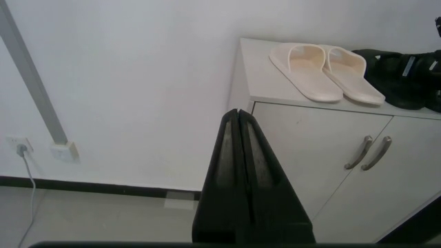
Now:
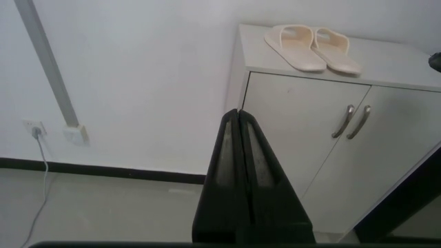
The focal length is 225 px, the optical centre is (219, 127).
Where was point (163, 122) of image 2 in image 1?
[158, 139]
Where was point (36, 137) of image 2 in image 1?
[22, 154]
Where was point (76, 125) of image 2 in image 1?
[65, 142]
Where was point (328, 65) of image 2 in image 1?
[344, 94]
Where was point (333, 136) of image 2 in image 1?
[346, 167]
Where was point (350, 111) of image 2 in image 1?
[368, 140]
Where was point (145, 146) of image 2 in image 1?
[139, 163]
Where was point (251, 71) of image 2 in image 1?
[256, 101]
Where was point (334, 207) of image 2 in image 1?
[342, 234]
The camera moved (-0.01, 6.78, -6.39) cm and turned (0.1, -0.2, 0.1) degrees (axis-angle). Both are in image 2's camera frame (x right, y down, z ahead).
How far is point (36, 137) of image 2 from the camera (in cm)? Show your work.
Match in image 1: (22, 154)
Lens distortion: small
Corrected for the turn = (22, 154) rotated by (-0.1, 0.2, -0.1) degrees = (23, 155)
Shift in y = 155 - 137 = 18 px
Pixels from centre = 155 - 127 = 28 px
Depth = (focal length · move down - pixels from centre · move ahead) / shift = (225 · 6.78 - 28 · (-6.39)) / 18 = (1525.5 - (-178.92)) / 18 = 1704.42 / 18 = 94.7 cm
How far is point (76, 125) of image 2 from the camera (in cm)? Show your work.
Match in image 1: (65, 142)
Lens distortion: small
Corrected for the turn = (65, 142) rotated by (-0.1, 0.2, -0.1) degrees = (66, 143)
Shift in y = 143 - 125 = 18 px
Pixels from centre = 143 - 127 = 16 px
Depth = (focal length · move down - pixels from centre · move ahead) / shift = (225 · 6.78 - 16 · (-6.39)) / 18 = (1525.5 - (-102.24)) / 18 = 1627.74 / 18 = 90.4 cm
